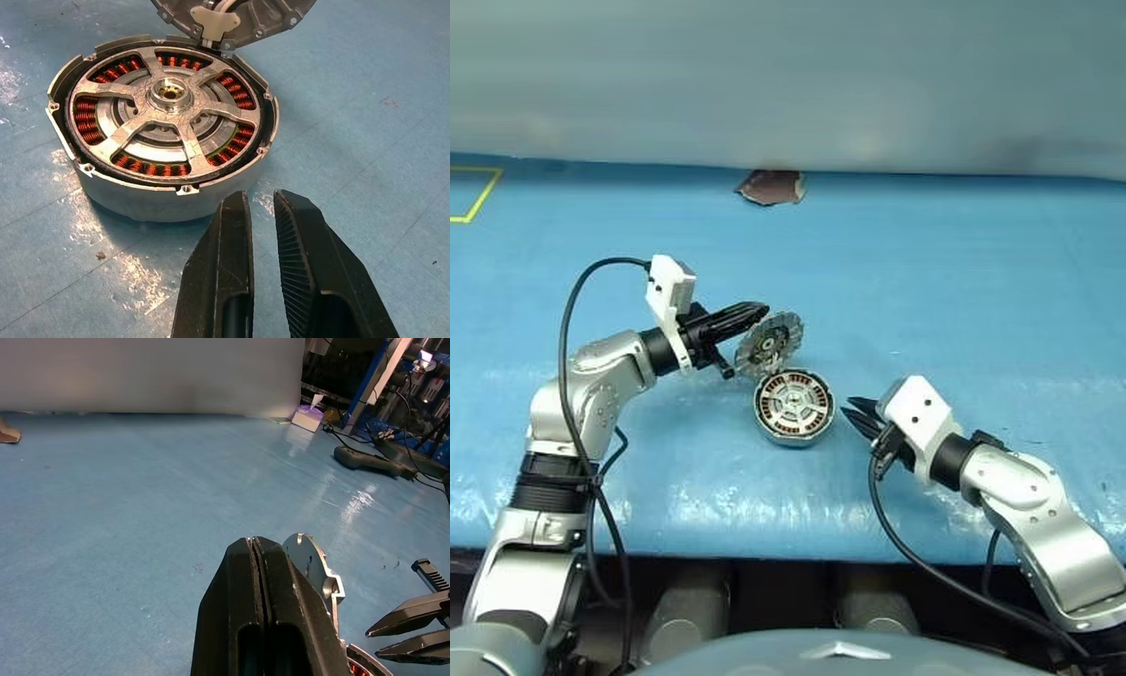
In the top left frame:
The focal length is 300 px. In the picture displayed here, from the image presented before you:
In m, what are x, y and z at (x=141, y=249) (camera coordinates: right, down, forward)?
(-0.033, 0.032, 0.121)

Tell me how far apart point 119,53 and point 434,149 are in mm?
181

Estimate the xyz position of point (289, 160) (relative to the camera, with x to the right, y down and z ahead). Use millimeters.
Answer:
(34, -5, 159)

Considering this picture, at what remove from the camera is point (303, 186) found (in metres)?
0.150

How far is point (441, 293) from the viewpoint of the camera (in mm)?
125

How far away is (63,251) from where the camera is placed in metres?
0.116

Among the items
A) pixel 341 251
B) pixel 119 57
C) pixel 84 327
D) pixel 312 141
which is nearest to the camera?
pixel 341 251

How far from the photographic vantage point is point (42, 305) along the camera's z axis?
105mm

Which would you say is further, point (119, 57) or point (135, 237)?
point (119, 57)

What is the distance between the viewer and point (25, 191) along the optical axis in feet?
0.426

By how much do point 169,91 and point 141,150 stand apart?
0.034 metres

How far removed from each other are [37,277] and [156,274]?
0.042 meters

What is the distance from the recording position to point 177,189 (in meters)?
0.109

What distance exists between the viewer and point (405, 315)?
0.118m

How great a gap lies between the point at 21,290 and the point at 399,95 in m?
0.230

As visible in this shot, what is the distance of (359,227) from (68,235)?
0.126 m

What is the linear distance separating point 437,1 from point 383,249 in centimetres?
30.2

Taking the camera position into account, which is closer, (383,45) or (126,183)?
(126,183)

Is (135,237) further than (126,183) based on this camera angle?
Yes

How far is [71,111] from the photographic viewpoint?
0.396 ft

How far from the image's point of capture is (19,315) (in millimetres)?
102

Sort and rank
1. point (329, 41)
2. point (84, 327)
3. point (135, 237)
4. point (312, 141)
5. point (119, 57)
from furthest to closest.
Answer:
point (329, 41) > point (312, 141) > point (119, 57) > point (135, 237) > point (84, 327)

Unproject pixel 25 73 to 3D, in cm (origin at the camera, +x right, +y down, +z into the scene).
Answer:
(-11.5, -5.5, 17.3)
